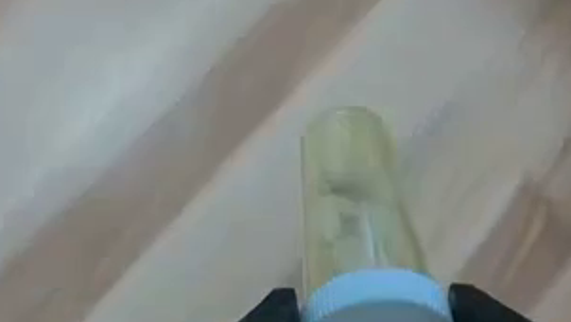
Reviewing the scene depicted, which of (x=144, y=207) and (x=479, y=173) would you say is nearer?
(x=144, y=207)

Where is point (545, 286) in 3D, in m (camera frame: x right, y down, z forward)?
(0.108, 0.052, 0.245)

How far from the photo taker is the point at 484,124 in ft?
0.801

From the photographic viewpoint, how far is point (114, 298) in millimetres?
219

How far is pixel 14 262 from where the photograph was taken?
8.45 inches

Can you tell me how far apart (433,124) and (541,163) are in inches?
1.95

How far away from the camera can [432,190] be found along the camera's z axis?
0.239m

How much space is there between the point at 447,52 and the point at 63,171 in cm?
15.1

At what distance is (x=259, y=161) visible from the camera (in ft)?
0.754

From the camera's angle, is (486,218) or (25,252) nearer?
(25,252)

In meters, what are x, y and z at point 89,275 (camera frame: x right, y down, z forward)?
(-0.069, 0.041, 0.218)

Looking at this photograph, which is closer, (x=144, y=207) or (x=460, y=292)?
(x=460, y=292)

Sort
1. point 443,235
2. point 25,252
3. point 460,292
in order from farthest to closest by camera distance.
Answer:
1. point 443,235
2. point 25,252
3. point 460,292

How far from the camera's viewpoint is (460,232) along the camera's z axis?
240 millimetres

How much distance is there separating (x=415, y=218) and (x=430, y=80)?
0.179 ft

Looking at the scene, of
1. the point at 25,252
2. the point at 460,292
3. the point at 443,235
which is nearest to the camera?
the point at 460,292

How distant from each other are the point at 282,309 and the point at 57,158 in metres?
0.150

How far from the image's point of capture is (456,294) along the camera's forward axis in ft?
0.329

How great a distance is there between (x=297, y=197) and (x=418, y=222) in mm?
49

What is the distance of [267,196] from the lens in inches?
9.04

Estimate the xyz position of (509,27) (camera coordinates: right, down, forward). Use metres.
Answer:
(0.091, -0.054, 0.248)

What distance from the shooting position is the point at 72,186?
0.219 metres
